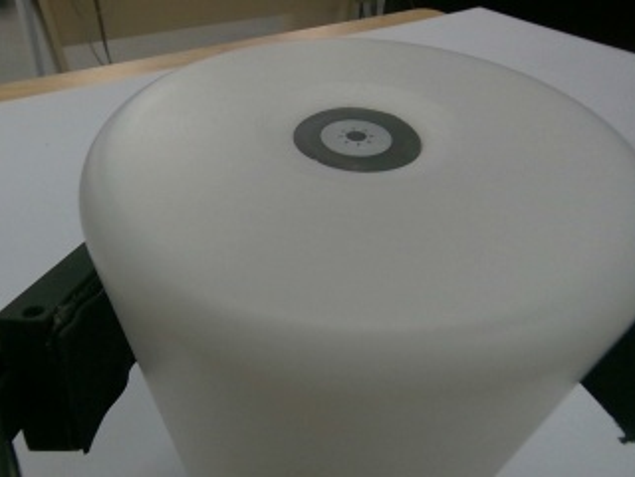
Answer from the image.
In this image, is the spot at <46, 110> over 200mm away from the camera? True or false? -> True
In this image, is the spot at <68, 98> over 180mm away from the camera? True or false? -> True
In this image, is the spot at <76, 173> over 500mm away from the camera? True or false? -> False
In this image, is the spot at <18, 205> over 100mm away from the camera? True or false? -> True
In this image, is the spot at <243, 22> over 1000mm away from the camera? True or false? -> True
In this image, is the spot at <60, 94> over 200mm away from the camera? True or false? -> True
